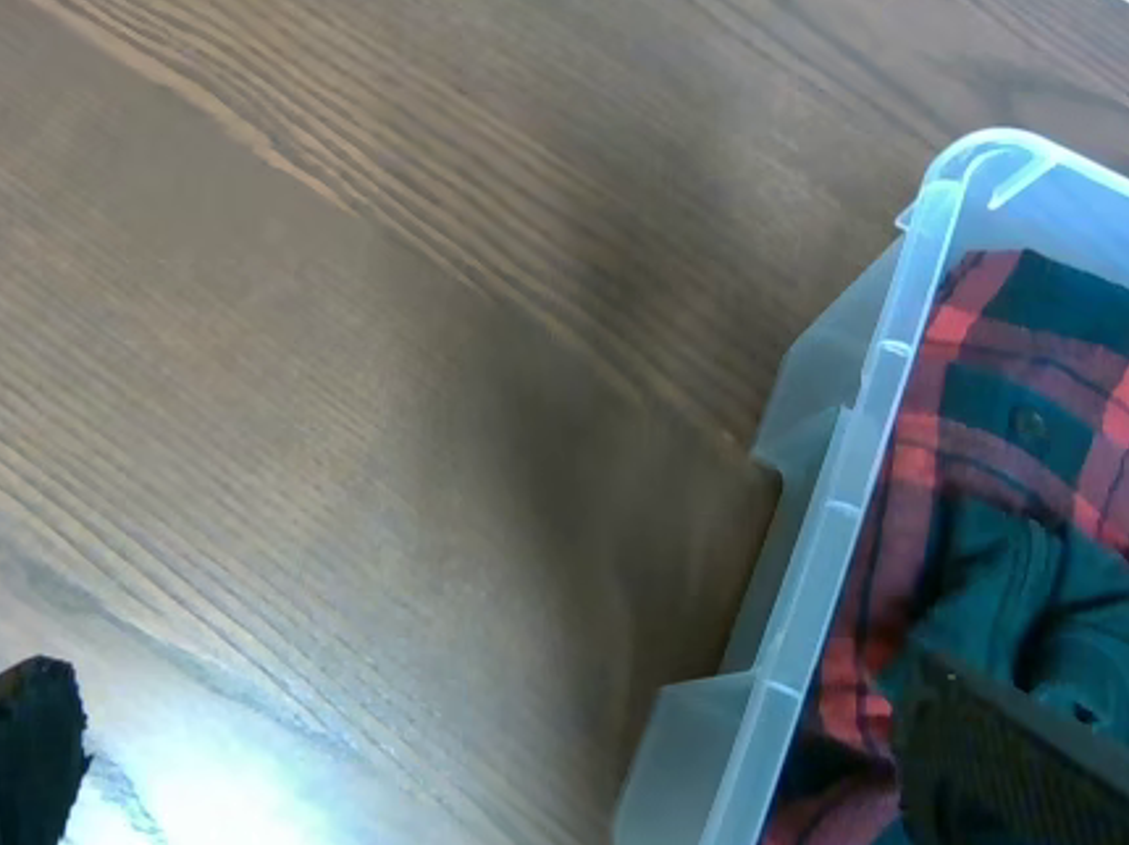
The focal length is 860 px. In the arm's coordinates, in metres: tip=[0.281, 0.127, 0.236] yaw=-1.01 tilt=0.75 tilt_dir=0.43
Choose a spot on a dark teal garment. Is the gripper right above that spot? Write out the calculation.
Dark teal garment: at (1106, 644)
Where the gripper would land: (385, 664)
Error right in the image: about 0.178 m
Error up in the image: about 0.007 m
Image right, in the arm's axes = (cos(yaw), sin(yaw)) = (cos(-1.01), sin(-1.01)) = (0.532, -0.847)
Image up, in the arm's axes = (-sin(yaw), cos(yaw)) = (0.847, 0.532)
Move = error right * image right + error up * image up = 0.178 * (0.532, -0.847) + 0.007 * (0.847, 0.532) = (0.101, -0.147) m
Target = tip + move = (0.281, 0.127) + (0.101, -0.147) = (0.382, -0.020) m
Distance to move = sqrt(0.101^2 + (-0.147)^2) = 0.178 m
Lined up (within 0.02 m)? 0.178 >= 0.02, so no
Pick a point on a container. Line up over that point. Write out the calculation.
Container: at (1014, 195)
Where the gripper would land: (385, 664)
Error right in the image: about 0.197 m
Error up in the image: about 0.149 m
Image right, in the arm's axes = (cos(yaw), sin(yaw)) = (cos(-1.01), sin(-1.01)) = (0.532, -0.847)
Image up, in the arm's axes = (-sin(yaw), cos(yaw)) = (0.847, 0.532)
Move = error right * image right + error up * image up = 0.197 * (0.532, -0.847) + 0.149 * (0.847, 0.532) = (0.231, -0.088) m
Target = tip + move = (0.281, 0.127) + (0.231, -0.088) = (0.512, 0.039) m
Distance to move = sqrt(0.231^2 + (-0.088)^2) = 0.247 m
Lined up before the move (within 0.02 m)? 0.247 >= 0.02, so no
